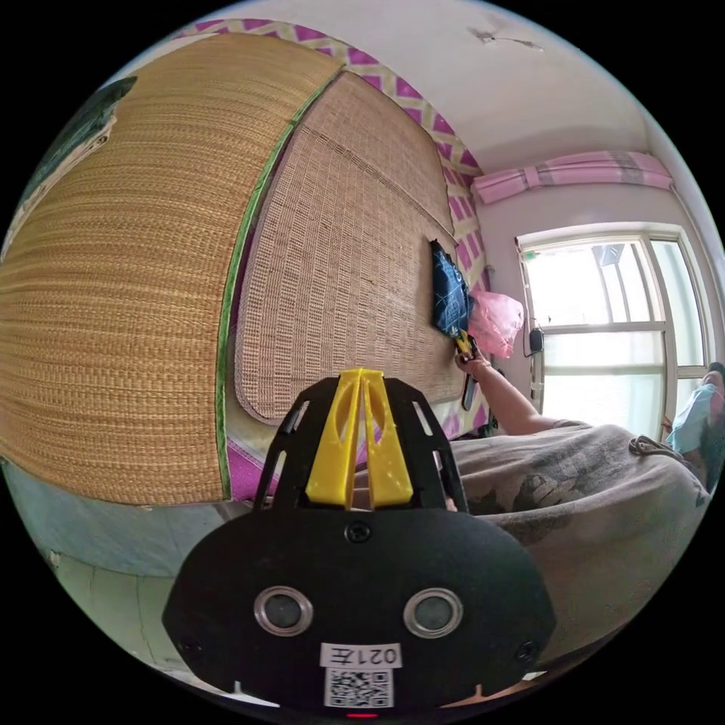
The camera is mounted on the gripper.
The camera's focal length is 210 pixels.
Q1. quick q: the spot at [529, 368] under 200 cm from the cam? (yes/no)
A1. yes

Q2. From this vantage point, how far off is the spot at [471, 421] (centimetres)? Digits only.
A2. 94.1

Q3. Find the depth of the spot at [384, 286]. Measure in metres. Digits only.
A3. 0.525

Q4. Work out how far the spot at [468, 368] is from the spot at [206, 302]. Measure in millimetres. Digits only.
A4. 755

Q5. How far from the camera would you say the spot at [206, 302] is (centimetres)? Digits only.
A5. 25.9

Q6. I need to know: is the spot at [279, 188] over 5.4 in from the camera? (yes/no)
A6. yes

